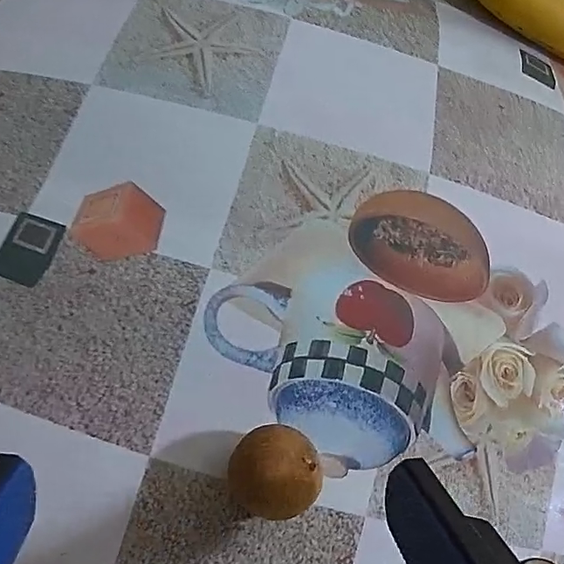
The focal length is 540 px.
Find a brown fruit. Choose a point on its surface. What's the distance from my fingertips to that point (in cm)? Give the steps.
Where the fingertips would meet: pixel (204, 454), depth ≈ 13.1 cm
Brown fruit: pixel (276, 473), depth ≈ 12.7 cm
Forward = object depth - fingertip depth = 12.7 - 13.1 = -0.4 cm
Right of the fingertips ≈ 1.8 cm
Down from the fingertips ≈ 0.4 cm
Straight-line distance = sqrt(forward^2 + right^2 + down^2) = sqrt((-0.4)^2 + 1.8^2 + 0.4^2) = 1.9 cm
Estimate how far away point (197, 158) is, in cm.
18.0
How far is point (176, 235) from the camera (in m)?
0.172
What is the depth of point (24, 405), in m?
0.153
